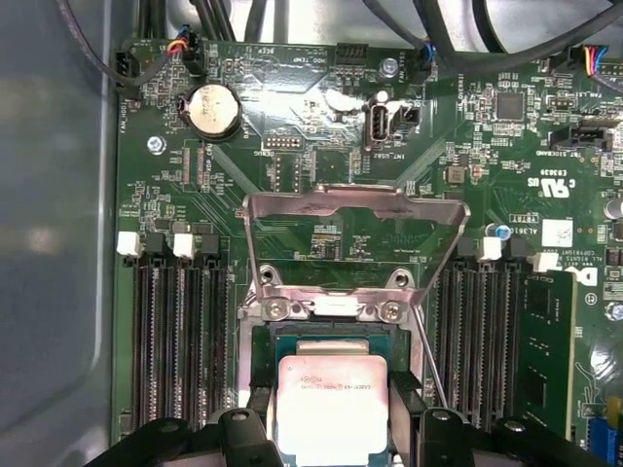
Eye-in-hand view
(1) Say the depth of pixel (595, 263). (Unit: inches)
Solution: It's roughly 6.4 inches from the lens.
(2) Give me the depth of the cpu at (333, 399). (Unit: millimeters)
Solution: Looks like 143 millimeters.
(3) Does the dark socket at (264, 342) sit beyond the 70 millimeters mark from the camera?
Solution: yes
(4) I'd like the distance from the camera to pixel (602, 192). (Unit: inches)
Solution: It's 6.4 inches away.
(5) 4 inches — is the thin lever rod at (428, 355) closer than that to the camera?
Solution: no
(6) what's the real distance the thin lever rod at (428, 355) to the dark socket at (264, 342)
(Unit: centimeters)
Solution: Just about 6.9 centimeters.
